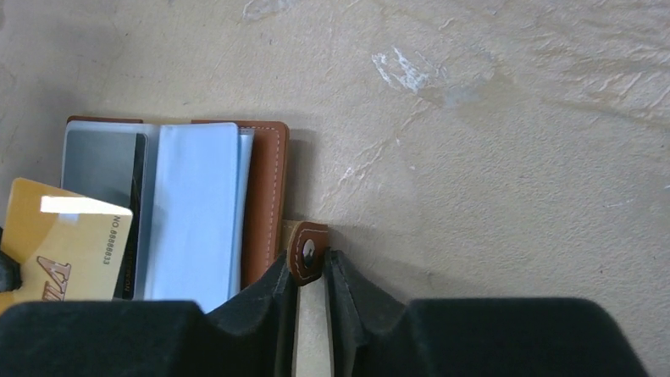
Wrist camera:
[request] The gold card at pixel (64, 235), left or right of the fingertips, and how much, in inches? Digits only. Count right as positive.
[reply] -4.6
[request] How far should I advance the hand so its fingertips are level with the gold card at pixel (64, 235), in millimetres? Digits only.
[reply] 15
